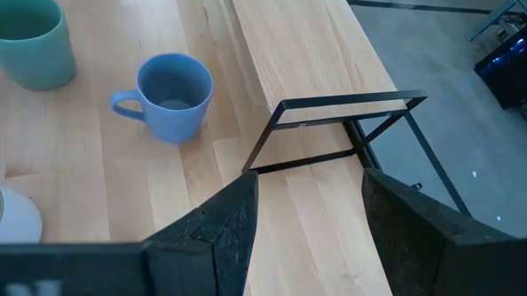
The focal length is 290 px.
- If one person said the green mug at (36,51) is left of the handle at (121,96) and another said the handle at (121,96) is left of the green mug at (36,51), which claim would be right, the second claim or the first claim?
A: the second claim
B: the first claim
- B
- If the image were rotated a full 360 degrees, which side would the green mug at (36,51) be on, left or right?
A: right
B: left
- B
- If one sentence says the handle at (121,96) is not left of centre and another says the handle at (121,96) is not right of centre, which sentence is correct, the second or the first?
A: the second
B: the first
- A
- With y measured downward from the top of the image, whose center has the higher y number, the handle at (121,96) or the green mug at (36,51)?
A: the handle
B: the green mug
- A
